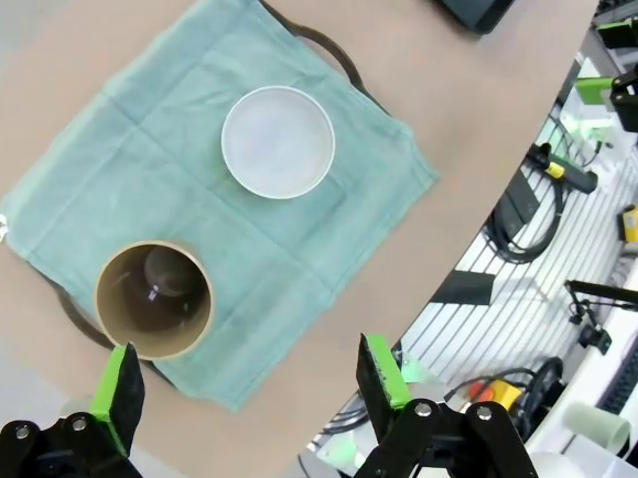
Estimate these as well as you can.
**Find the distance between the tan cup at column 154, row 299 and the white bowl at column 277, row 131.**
22.5 cm

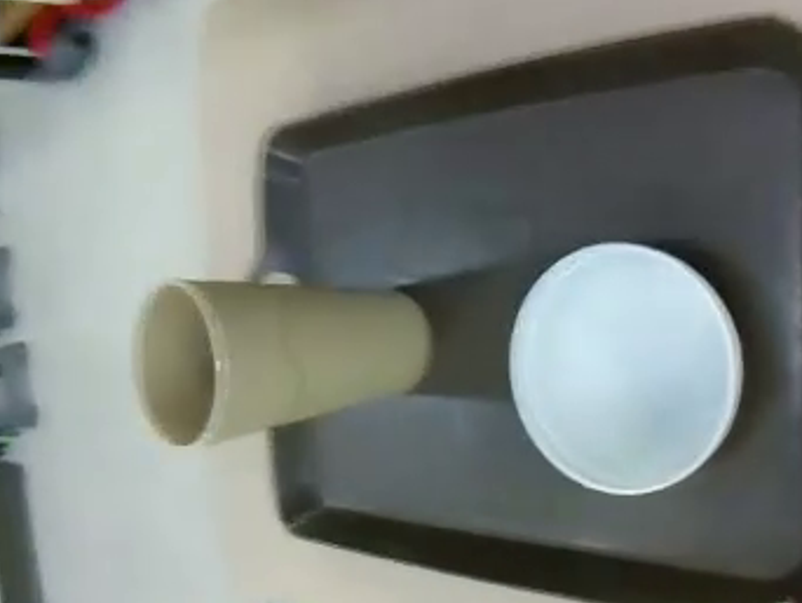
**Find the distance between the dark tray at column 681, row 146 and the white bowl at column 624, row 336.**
10.0 cm

